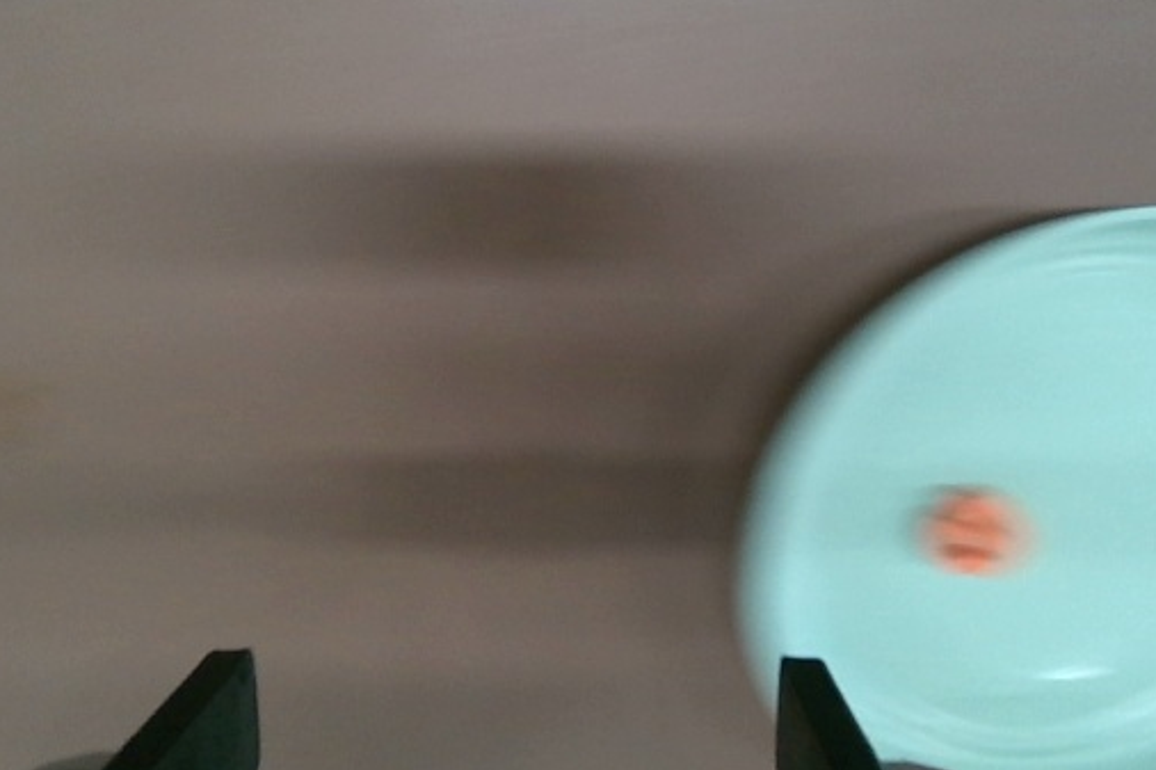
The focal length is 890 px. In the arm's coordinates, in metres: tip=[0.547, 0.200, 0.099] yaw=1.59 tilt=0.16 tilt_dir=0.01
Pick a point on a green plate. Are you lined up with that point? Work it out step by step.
Green plate: at (1129, 416)
Spot straight below the gripper: (544, 460)
Error right in the image ≈ 0.170 m
Error up in the image ≈ 0.014 m
Image right, in the arm's axes = (cos(yaw), sin(yaw)) = (cos(1.59), sin(1.59)) = (-0.019, 1.000)
Image up, in the arm's axes = (-sin(yaw), cos(yaw)) = (-1.000, -0.019)
Move = error right * image right + error up * image up = 0.170 * (-0.019, 1.000) + 0.014 * (-1.000, -0.019) = (-0.017, 0.170) m
Target = tip + move = (0.547, 0.200) + (-0.017, 0.170) = (0.530, 0.370) m
Length of the move = sqrt((-0.017)^2 + 0.170^2) = 0.171 m
Lined up (within 0.02 m)? 0.171 >= 0.02, so no
